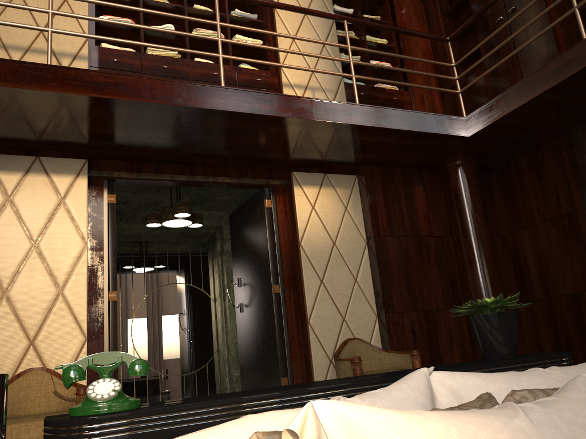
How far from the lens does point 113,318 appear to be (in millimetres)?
3333

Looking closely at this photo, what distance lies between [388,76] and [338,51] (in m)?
0.76

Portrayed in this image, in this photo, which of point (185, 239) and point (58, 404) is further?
point (185, 239)

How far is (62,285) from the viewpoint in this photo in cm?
311

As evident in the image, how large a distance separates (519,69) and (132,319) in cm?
421

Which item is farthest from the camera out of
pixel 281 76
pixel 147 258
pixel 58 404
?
pixel 147 258

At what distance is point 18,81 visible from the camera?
262cm

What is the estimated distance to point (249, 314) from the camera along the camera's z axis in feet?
13.8

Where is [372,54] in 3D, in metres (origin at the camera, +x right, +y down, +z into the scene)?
(0.81, -1.68, 5.14)

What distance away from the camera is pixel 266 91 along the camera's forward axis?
13.8ft

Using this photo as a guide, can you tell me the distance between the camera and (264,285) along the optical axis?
3972 millimetres

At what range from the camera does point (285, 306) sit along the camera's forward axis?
12.5ft

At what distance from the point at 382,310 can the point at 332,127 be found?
146cm

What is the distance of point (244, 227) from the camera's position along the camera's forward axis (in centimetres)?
437

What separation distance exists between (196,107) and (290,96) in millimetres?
640

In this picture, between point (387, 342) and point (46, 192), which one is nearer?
point (46, 192)

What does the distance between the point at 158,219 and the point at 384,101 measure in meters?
2.30

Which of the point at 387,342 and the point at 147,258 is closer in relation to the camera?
the point at 387,342

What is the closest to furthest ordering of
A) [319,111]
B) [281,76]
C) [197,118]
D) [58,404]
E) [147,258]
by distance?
1. [58,404]
2. [197,118]
3. [319,111]
4. [281,76]
5. [147,258]

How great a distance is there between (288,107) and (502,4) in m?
2.40

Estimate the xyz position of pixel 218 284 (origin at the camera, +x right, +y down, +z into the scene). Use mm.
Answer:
(-784, 682, 5326)

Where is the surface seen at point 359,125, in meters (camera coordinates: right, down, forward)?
(0.45, -0.64, 3.45)

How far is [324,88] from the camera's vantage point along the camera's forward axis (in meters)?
4.37
